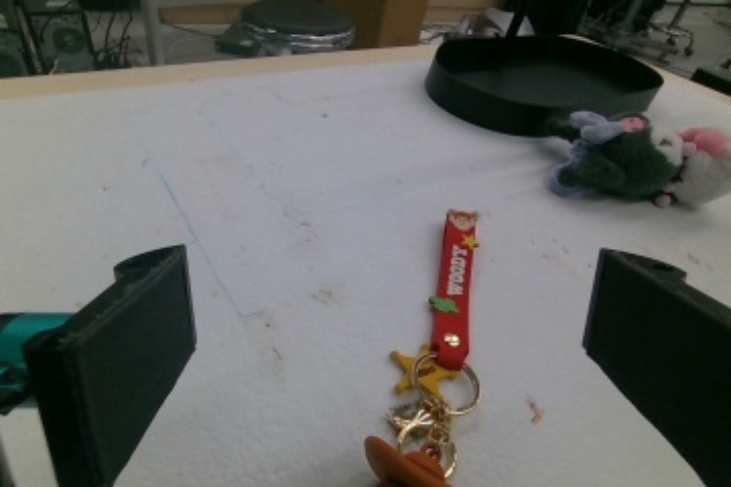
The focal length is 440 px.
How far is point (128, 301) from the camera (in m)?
0.069
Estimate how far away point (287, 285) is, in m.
0.221
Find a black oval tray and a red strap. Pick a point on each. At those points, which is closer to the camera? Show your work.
Black oval tray: at (508, 82), depth ≈ 49.5 cm
Red strap: at (451, 345), depth ≈ 19.8 cm
Compare the depths: 19.8 < 49.5
Answer: red strap
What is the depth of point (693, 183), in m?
0.314
